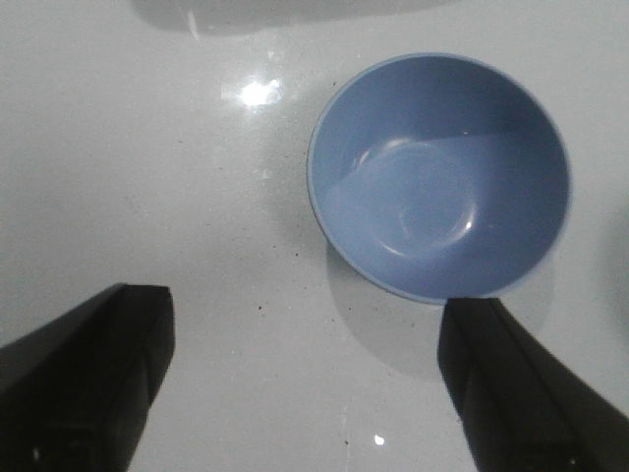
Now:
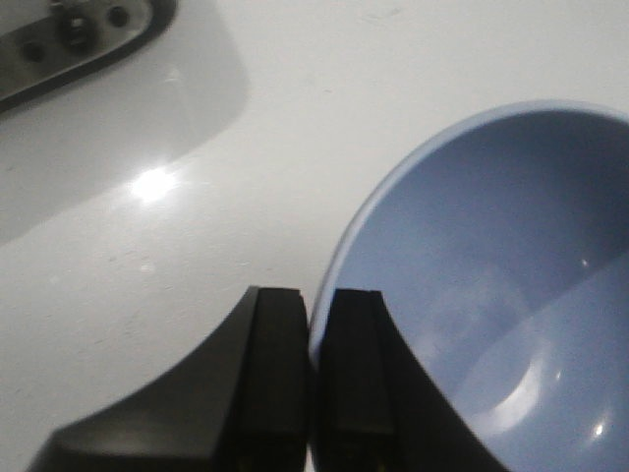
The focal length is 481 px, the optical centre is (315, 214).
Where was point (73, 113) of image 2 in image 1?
out of view
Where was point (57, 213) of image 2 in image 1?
[290, 23]
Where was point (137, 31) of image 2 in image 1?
out of view
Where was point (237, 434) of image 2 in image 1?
on the gripper
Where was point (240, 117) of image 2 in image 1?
out of view
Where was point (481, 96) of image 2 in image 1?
out of view
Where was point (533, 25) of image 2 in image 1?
out of view
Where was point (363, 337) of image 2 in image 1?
on the gripper
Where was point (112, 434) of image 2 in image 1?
on the gripper
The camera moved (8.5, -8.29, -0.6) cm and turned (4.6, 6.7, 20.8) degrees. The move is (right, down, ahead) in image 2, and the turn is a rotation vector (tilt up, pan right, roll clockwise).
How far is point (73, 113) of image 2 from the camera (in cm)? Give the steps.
Match in image 1: out of view, so can't triangulate
Depth ≈ 36.7 cm
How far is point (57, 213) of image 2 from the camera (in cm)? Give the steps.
Match in image 1: (290, 23)
Lens distortion: small
Without the rotation = (290, 23) rotated by (-4.6, -6.7, -20.8) degrees = (176, 93)
Disparity in y = 93 - 213 = -120 px
Pixels from centre = 93 - 214 = -121 px
Depth = (focal length · move down - pixels from centre · move ahead) / disparity = (481 · (-8.29) - (-121) · (-0.6)) / (-120) = (-3987.49 - 72.6) / (-120) = -4060.09 / (-120) = 33.8 cm
